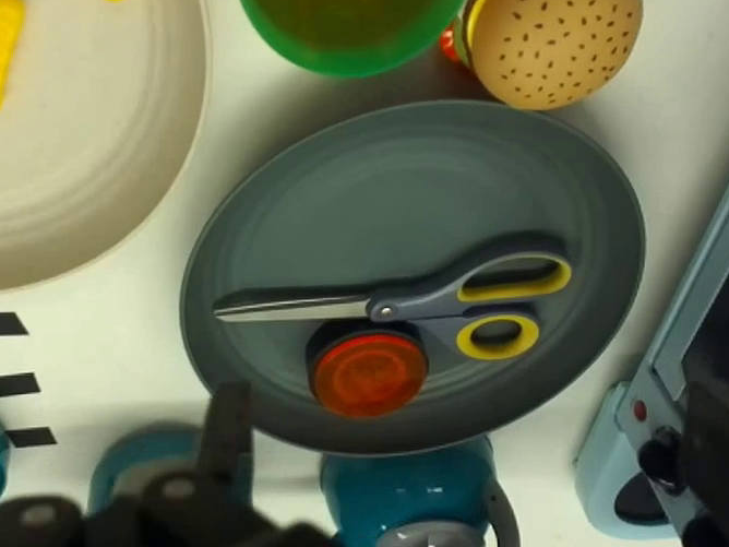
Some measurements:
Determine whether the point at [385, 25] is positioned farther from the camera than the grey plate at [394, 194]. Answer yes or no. No.
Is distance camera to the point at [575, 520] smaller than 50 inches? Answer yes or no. Yes.
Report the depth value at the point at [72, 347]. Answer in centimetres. 45.4 centimetres.
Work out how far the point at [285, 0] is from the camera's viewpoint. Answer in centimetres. 28.0 centimetres.
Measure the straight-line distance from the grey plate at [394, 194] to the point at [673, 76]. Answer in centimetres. 14.6 centimetres.
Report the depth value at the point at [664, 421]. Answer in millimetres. 468 millimetres.
